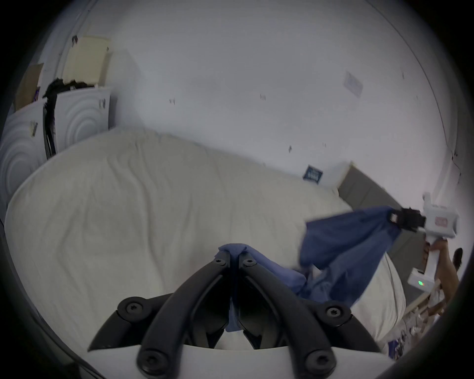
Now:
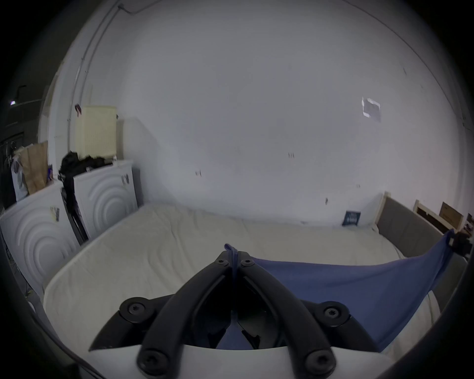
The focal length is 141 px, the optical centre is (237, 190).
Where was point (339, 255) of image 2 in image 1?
[294, 193]
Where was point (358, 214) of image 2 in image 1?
[320, 173]
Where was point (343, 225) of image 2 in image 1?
[304, 178]
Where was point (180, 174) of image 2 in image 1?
[155, 101]
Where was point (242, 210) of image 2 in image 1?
[207, 141]
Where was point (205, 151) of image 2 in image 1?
[183, 81]
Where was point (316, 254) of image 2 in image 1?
[271, 185]
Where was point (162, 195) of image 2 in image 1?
[134, 123]
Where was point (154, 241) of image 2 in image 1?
[116, 148]
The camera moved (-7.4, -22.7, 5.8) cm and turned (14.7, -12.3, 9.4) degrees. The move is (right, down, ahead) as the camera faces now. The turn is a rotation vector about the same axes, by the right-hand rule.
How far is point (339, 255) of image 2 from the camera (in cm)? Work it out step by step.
Same point in image 1: (294, 193)
Lens distortion: too large to triangulate
Depth ~ 59.5 cm
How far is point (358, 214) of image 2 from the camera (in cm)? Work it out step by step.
Same point in image 1: (320, 173)
Lens distortion: too large to triangulate
Depth ~ 89.1 cm
